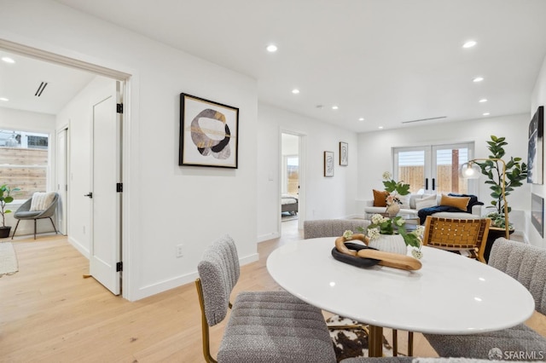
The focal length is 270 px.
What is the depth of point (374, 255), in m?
1.180
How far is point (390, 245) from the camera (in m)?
1.300
